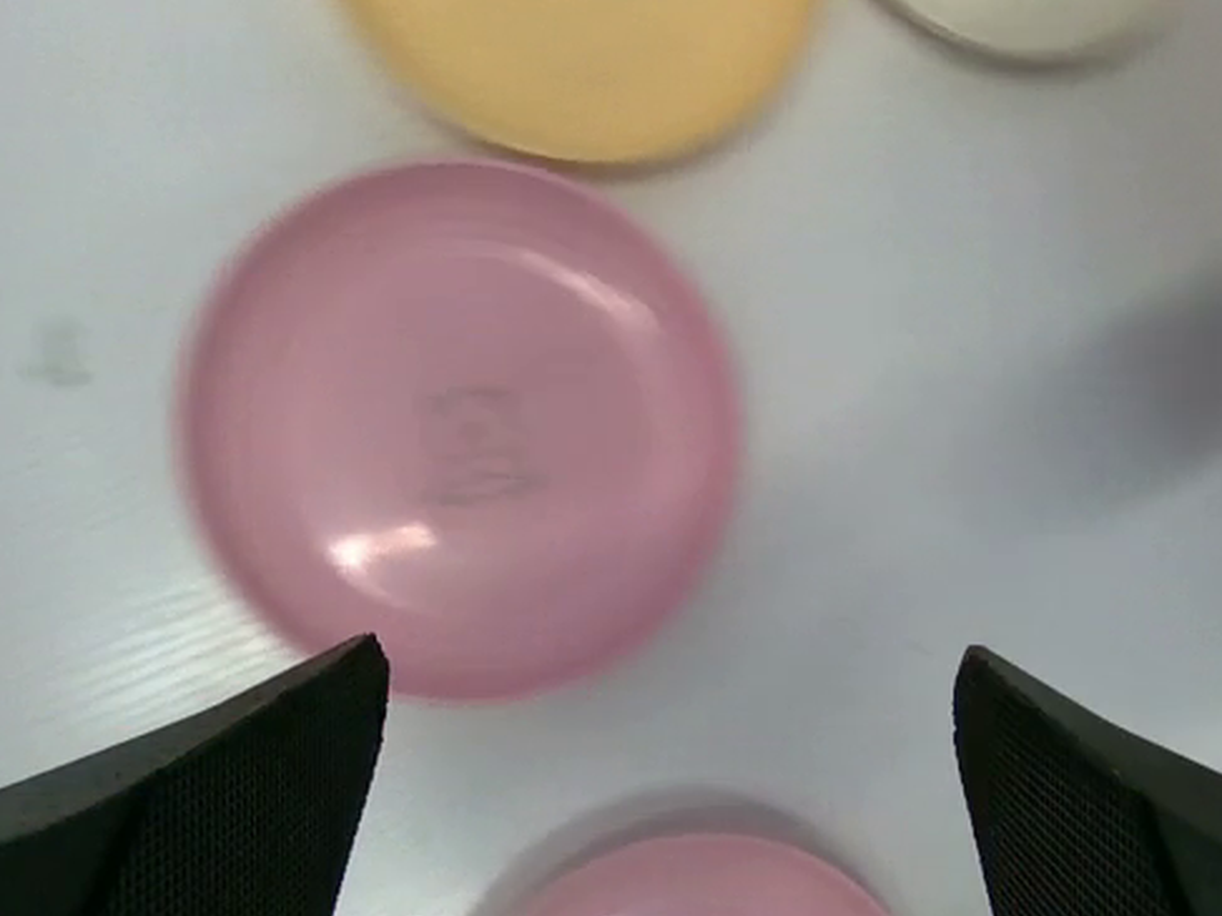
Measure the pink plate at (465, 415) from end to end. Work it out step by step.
Actual span ≈ 20.7 cm
Edges: (184, 431), (738, 431)
Span in pixels = 738 - 184 = 554 px
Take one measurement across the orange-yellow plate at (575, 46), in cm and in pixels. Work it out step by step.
Actual span ≈ 16.7 cm
Edges: (377, 47), (799, 47)
Span in pixels = 799 - 377 = 422 px
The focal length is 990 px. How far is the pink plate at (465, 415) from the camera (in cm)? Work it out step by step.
Depth = focal length * actual span / span in pixels = 990 * 20.7 / 554 = 37.0 cm
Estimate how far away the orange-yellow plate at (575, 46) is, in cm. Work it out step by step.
Depth = focal length * actual span / span in pixels = 990 * 16.7 / 422 = 39.2 cm
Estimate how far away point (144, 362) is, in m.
0.35
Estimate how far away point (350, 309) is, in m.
0.37
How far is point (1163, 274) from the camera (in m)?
0.45
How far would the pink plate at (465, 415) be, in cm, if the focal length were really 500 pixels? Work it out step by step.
Depth = focal length * actual span / span in pixels = 500 * 20.7 / 554 = 18.7 cm
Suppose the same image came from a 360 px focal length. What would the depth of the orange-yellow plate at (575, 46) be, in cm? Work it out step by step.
Depth = focal length * actual span / span in pixels = 360 * 16.7 / 422 = 14.2 cm
